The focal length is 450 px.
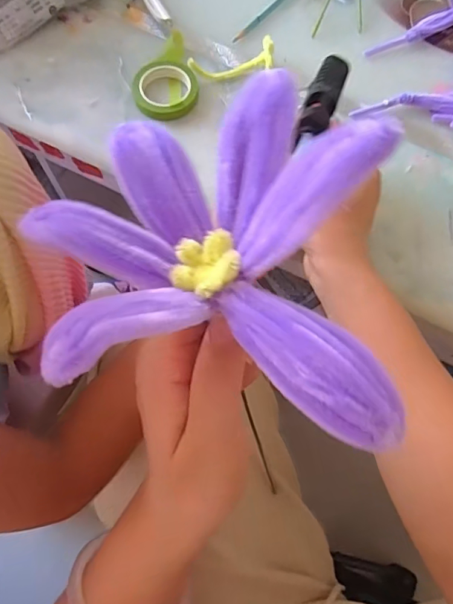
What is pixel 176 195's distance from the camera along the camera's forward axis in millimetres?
178

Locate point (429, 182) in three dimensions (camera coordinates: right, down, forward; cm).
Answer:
(19.1, -11.3, 42.4)

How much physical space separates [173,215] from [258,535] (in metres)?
0.303

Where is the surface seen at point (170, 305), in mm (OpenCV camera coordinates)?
(-18, 1, 142)

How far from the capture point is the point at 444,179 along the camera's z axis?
0.424 m

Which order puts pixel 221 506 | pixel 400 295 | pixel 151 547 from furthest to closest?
1. pixel 400 295
2. pixel 151 547
3. pixel 221 506

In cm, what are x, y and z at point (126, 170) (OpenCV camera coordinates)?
(-3.9, -5.2, 17.7)

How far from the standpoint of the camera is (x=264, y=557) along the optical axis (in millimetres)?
373

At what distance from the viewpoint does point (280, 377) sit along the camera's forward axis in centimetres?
15.2

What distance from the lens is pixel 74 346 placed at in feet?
0.360

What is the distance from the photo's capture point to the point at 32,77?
0.449m

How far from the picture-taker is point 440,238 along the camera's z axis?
1.323 ft

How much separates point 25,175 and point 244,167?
0.351 ft

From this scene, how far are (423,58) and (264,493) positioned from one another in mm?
477

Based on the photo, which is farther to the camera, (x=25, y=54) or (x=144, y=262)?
(x=25, y=54)

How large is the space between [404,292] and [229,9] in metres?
0.359

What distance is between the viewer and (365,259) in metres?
0.301

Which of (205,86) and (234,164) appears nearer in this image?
(234,164)

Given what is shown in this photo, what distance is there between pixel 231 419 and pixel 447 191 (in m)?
0.350

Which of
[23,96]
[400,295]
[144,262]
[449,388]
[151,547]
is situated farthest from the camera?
[23,96]

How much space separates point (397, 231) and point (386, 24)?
25.5cm

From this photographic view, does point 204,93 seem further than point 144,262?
Yes

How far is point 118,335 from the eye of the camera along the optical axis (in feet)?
0.383
